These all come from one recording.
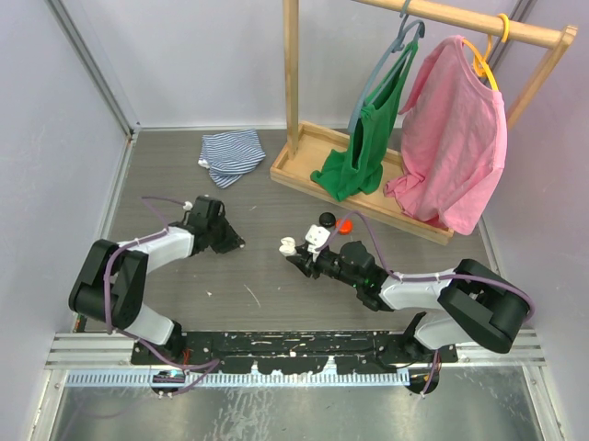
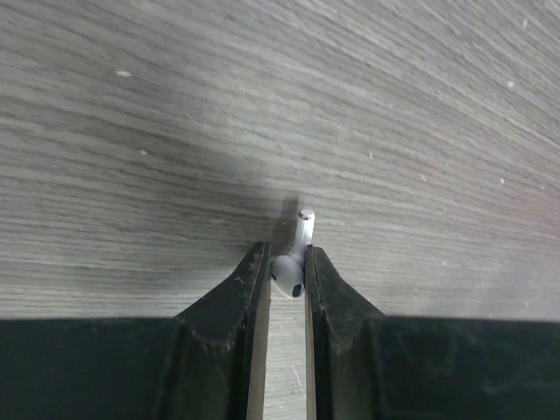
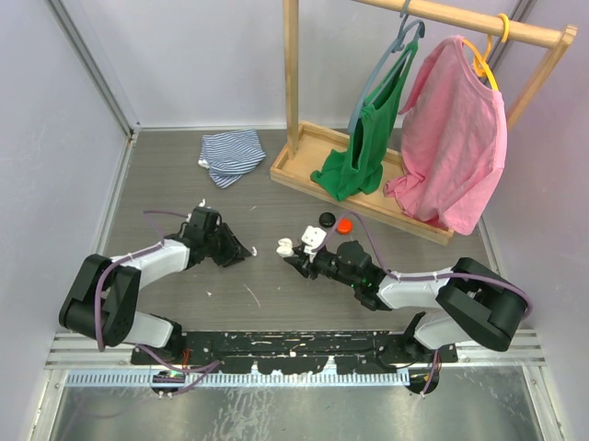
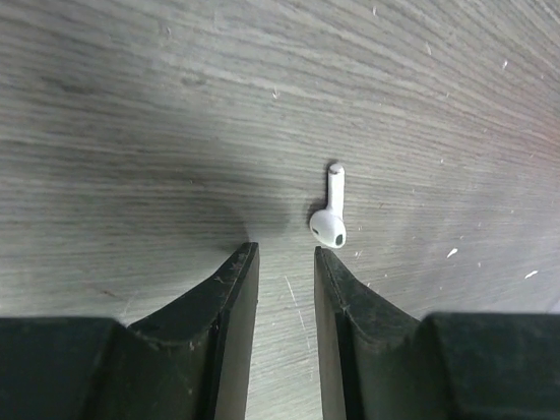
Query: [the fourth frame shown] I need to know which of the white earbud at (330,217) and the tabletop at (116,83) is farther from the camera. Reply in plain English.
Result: The white earbud is deeper.
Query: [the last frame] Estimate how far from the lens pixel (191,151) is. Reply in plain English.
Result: Maybe 116 mm.
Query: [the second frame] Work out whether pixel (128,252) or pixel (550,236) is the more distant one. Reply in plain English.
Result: Looks like pixel (550,236).
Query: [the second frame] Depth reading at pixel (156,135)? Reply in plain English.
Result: Estimated at 113 mm.
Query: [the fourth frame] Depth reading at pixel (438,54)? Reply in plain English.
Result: I'd estimate 154 mm.
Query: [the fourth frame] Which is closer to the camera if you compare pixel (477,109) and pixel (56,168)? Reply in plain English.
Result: Pixel (56,168) is closer to the camera.
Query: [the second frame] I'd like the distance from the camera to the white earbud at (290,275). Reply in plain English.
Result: Close to 139 mm.
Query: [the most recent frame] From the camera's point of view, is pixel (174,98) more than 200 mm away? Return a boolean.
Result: False
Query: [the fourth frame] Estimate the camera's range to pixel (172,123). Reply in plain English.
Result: About 108 mm from the camera.
